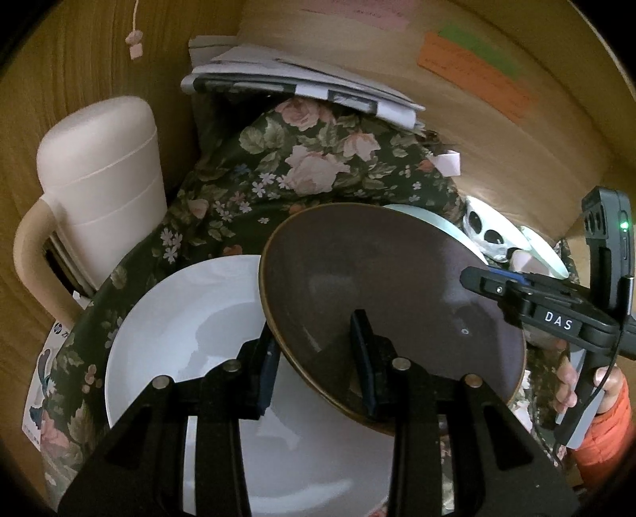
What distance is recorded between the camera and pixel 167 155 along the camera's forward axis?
0.20 m

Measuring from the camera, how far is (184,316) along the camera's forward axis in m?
0.14

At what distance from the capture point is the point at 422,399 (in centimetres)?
5.9

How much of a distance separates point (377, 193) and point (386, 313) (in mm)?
148

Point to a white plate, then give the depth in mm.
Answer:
[190,330], 138 mm

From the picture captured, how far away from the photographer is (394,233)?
8.16 inches

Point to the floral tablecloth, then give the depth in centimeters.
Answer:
(254, 179), 22.8 centimeters

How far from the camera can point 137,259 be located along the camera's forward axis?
11.4cm

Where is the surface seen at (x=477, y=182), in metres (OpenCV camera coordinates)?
(0.287, -0.133, 0.356)

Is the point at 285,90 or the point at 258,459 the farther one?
the point at 285,90

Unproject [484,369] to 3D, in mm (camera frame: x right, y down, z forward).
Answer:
(113, 77, 124)

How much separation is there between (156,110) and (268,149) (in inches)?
4.63

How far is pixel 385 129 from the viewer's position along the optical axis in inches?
8.42

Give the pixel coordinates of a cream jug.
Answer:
[103,179]

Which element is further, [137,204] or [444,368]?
[444,368]

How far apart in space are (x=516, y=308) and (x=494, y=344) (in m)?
0.03

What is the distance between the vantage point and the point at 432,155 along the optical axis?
0.27 m

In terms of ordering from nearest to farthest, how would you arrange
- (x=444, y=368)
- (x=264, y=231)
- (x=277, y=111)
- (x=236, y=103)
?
(x=444, y=368), (x=277, y=111), (x=264, y=231), (x=236, y=103)

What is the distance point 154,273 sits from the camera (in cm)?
13.3

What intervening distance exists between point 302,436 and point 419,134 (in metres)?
0.29
